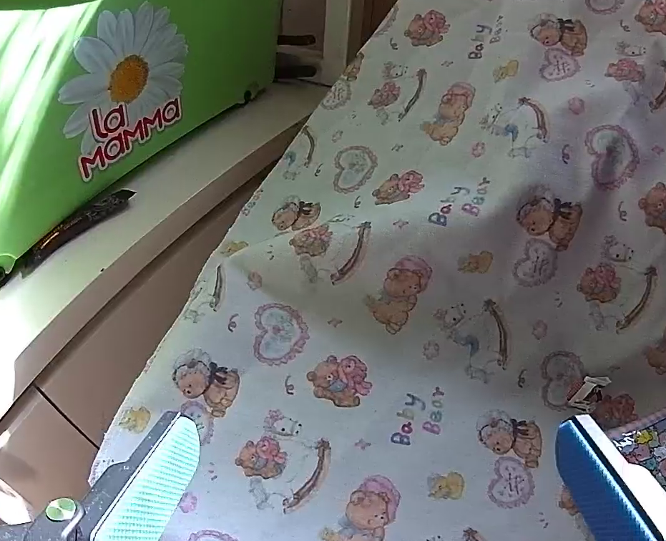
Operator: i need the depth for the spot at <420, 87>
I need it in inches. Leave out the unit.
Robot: 10.8
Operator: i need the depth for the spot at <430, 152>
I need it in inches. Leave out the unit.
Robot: 10.2
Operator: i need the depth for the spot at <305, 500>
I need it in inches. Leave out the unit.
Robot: 7.4
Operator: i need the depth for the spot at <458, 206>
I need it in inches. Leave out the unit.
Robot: 8.6
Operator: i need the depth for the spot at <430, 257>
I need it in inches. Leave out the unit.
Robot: 9.0
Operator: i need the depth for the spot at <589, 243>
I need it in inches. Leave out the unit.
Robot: 8.3
